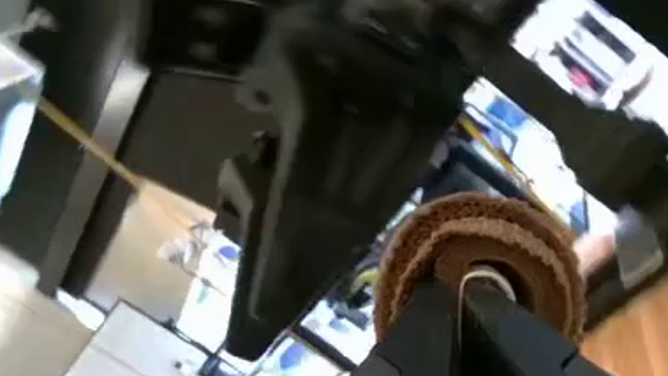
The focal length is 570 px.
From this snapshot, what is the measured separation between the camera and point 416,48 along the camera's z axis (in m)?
0.161

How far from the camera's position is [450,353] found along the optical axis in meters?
0.071

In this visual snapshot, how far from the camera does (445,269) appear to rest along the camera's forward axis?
10.5 cm

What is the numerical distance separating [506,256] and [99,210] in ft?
15.010

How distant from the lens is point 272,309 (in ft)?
0.518

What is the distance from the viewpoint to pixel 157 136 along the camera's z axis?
13.075 feet

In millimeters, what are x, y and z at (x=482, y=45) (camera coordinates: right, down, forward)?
(42, -40, 159)

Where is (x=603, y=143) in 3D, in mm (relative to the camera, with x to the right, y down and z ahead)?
(249, -41, 505)

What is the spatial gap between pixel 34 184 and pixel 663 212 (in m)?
4.572

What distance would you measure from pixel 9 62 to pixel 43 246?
1.545 metres

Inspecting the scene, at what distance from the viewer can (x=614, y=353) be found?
53.8cm

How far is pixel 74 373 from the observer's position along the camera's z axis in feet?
13.650

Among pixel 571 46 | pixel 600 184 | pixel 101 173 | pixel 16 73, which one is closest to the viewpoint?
pixel 600 184

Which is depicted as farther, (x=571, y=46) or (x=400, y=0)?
(x=571, y=46)

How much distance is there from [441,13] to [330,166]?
2.06 inches

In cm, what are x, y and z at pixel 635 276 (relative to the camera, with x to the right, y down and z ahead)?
(31.0, 9.0, 55.2)

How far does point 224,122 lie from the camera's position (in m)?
3.810

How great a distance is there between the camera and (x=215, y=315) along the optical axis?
4.395 meters

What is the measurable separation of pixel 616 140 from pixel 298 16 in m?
0.431

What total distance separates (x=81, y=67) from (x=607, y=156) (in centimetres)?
393.5

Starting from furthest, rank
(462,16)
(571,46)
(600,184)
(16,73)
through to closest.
1. (16,73)
2. (571,46)
3. (600,184)
4. (462,16)

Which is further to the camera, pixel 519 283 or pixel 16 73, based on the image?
pixel 16 73

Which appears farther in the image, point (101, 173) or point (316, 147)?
point (101, 173)
